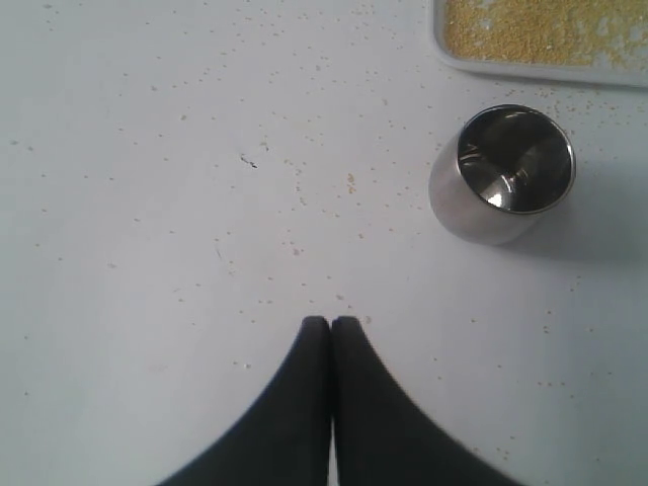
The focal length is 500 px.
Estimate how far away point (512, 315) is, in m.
0.322
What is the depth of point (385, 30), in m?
0.387
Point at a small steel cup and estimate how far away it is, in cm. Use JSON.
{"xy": [504, 171], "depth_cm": 33.6}
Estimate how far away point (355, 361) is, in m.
0.093
